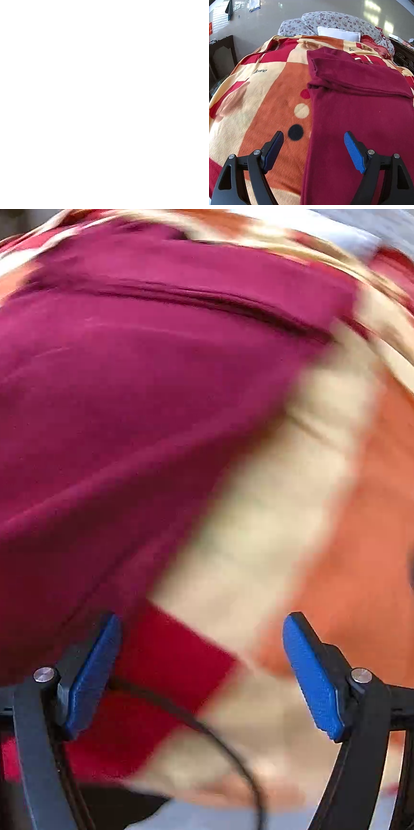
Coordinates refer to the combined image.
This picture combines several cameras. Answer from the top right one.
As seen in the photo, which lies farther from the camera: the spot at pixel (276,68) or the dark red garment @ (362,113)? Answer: The spot at pixel (276,68).
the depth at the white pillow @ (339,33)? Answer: 66.4 cm.
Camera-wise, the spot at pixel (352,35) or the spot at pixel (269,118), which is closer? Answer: The spot at pixel (269,118).
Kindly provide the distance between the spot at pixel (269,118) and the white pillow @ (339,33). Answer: 86.1 cm.
